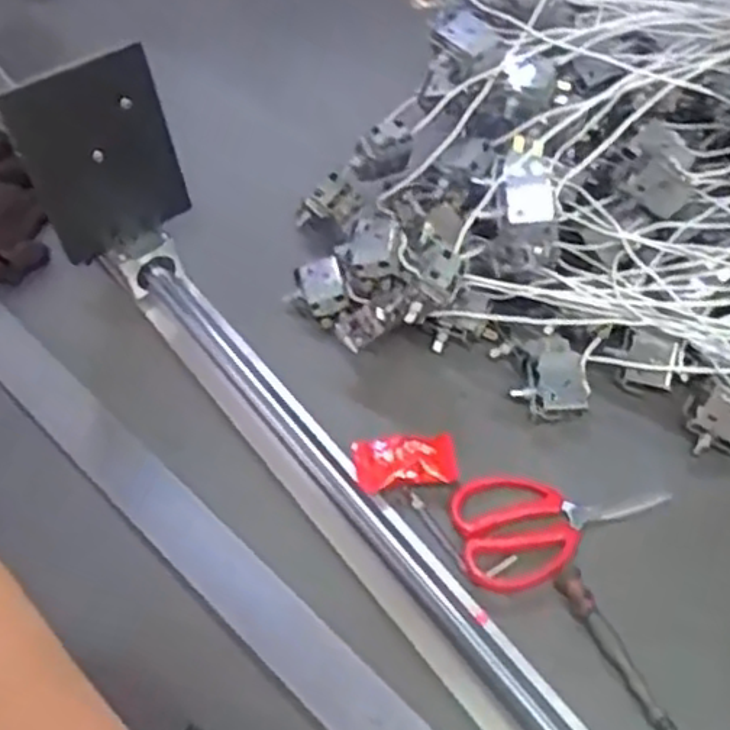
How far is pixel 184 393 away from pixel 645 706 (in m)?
0.37

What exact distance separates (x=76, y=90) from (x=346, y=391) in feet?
0.91

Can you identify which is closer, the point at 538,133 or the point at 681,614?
the point at 681,614

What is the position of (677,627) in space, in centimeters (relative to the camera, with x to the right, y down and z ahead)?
(18.8, 15.8, 52.5)

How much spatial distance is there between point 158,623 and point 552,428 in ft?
0.92

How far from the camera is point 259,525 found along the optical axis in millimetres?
584

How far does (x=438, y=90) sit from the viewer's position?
64.2 cm

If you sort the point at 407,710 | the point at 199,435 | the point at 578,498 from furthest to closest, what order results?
the point at 199,435 → the point at 578,498 → the point at 407,710

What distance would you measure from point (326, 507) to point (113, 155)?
0.29 meters

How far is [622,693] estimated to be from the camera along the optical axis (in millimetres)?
495

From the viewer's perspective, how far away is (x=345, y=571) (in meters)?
0.56

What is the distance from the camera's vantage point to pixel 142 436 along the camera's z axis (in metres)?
0.64

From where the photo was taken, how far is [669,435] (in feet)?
1.98

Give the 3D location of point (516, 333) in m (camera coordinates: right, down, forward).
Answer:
(0.114, -0.023, 0.650)

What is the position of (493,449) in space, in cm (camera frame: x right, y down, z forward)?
(8.9, 5.8, 60.7)

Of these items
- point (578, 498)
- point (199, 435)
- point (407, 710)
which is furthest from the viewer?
point (199, 435)

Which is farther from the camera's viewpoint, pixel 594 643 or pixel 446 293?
pixel 446 293

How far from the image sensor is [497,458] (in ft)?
1.98

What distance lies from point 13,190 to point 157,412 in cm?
28.5

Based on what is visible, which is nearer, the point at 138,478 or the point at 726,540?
the point at 726,540

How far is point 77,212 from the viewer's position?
66.4cm

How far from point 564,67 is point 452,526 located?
34.9 cm

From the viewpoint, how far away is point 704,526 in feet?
1.83
